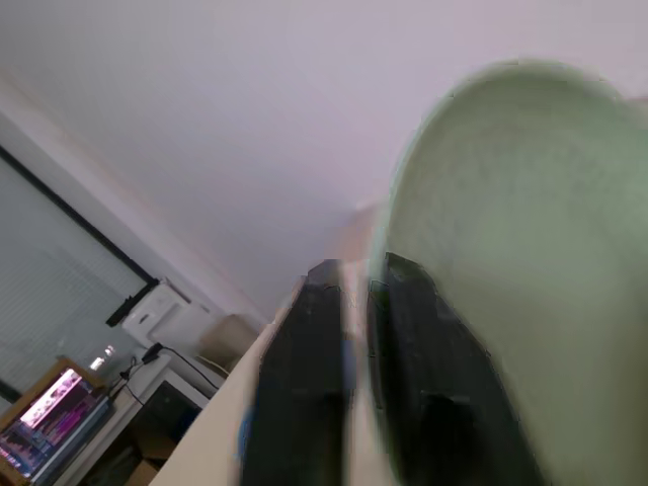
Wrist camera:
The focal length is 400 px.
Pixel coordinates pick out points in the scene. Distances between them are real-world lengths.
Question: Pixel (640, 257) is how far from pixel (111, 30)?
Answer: 41.8 inches

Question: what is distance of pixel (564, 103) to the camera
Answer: 6.0 inches

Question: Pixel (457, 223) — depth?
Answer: 5.1 inches

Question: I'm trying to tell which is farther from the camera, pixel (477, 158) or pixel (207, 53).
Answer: pixel (207, 53)

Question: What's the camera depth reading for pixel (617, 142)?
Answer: 6.2 inches

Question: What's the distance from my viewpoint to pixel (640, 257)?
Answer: 6.2 inches

